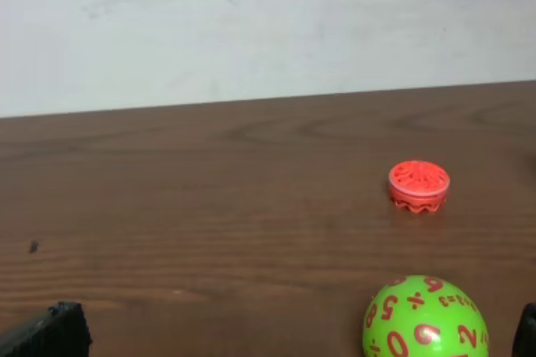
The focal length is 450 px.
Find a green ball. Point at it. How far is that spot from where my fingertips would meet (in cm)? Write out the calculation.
Where the fingertips would meet: pixel (289, 327), depth ~ 9.5 cm
Green ball: pixel (424, 335), depth ~ 21.4 cm
Ahead = object depth - fingertip depth = 21.4 - 9.5 = 11.9 cm
Right of the fingertips ~ 6.3 cm
Down from the fingertips ~ 4.6 cm
Distance = sqrt(ahead**2 + right**2 + down**2) = sqrt(11.9**2 + 6.3**2 + 4.6**2) = 14.2 cm
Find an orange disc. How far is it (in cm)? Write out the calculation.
Location: (418, 178)
Opposite edges: (390, 186), (447, 186)
Size in pixels = 447 - 390 = 57 px
True size ~ 4.8 cm
Depth = focal length * true size / size in pixels = 450 * 4.8 / 57 = 37.9 cm
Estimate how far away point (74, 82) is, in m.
0.58
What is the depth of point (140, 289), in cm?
32.9
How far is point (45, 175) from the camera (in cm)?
46.8
